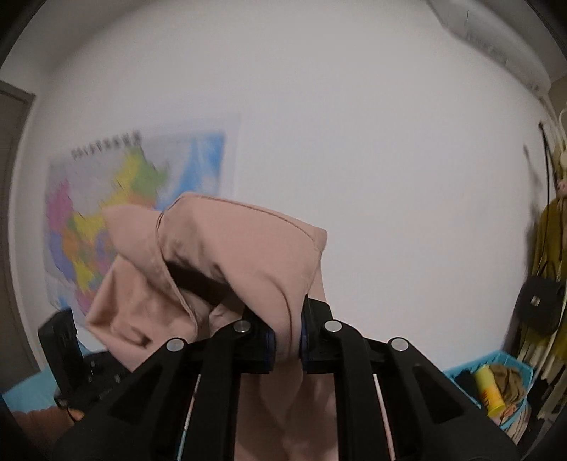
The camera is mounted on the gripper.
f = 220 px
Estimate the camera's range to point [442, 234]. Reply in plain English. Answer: The range from the camera to point [442, 234] is 0.415 m.
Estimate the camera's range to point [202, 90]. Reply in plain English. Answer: The range from the camera to point [202, 90] is 0.444 m.
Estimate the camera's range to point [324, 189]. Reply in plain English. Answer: The range from the camera to point [324, 189] is 0.430 m.
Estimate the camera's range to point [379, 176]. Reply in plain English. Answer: The range from the camera to point [379, 176] is 0.423 m.
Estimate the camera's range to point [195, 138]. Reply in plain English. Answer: The range from the camera to point [195, 138] is 0.445 m.
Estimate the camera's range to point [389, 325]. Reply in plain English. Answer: The range from the camera to point [389, 325] is 0.421 m.
